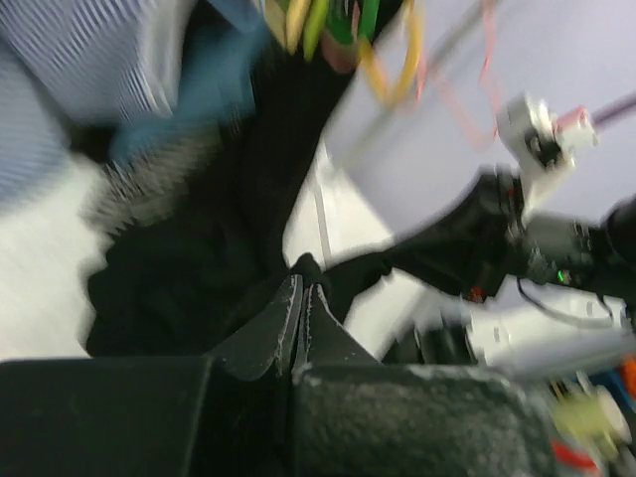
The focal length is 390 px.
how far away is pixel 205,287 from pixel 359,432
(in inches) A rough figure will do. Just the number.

19

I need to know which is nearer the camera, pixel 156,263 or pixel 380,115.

pixel 156,263

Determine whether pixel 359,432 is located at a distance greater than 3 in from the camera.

no

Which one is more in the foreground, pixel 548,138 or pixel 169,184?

pixel 548,138

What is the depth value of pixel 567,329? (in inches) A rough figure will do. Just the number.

20

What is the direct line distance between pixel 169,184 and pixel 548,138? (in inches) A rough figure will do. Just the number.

16

